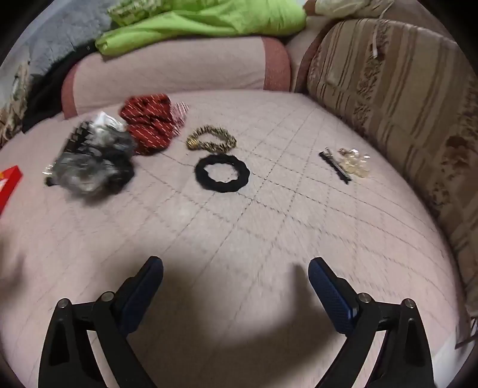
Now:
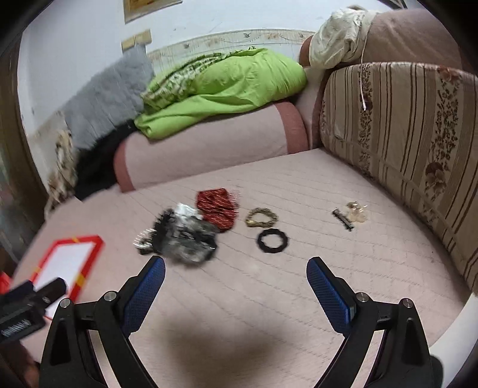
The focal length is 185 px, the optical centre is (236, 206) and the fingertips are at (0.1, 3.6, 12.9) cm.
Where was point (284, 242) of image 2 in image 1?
[242, 177]
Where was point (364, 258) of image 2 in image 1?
[373, 229]
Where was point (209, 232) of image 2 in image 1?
[120, 146]
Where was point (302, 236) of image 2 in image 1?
[274, 174]
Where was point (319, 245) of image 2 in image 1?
[301, 192]
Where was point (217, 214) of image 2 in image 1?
[145, 126]
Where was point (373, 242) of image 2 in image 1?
[380, 208]
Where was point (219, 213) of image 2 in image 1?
[149, 125]
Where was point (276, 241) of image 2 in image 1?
[227, 174]
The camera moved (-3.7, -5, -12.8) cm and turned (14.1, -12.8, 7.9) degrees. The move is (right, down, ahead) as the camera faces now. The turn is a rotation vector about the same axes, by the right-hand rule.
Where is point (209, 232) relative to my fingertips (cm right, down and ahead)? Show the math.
In image 1: (120, 146)
Lens distortion: too large to triangulate
Depth by eye ≈ 31.0 cm
Right of the camera ≈ -4.6 cm
Down from the camera ≈ 4.5 cm
Offset = (right, down, depth) - fingertips = (-4.6, 4.5, 31.0) - (0.1, 3.6, 12.9) = (-4.7, 0.9, 18.1) cm
Would the fingertips close on that exact spot? no
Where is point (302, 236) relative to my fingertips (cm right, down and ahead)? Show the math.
In image 1: (274, 174)
Lens distortion: too large to triangulate
Depth by eye ≈ 31.2 cm
Right of the camera ≈ 12.0 cm
Down from the camera ≈ 5.5 cm
Offset = (right, down, depth) - fingertips = (12.0, 5.5, 31.2) - (0.1, 3.6, 12.9) = (11.9, 1.9, 18.3) cm
Would the fingertips close on that exact spot? no
